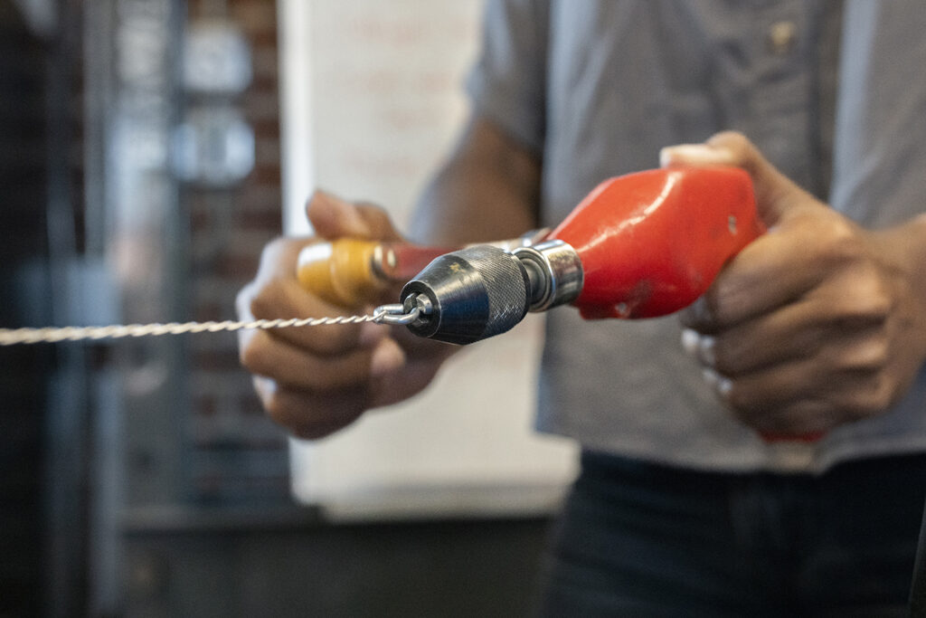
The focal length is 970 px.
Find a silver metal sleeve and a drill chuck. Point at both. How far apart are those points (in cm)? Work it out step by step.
Silver metal sleeve: pixel (551, 273), depth ≈ 36.4 cm
Drill chuck: pixel (489, 290), depth ≈ 33.2 cm
Offset across the image ≈ 2.5 cm
Depth offset = 36.4 − 33.2 = 3.2 cm
Distance = √(offset across the image² + depth offset²) = √(2.5² + 3.2²) = 4.1 cm
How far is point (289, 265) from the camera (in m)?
0.447
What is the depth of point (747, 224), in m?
0.429
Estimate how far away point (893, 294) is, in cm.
43.0
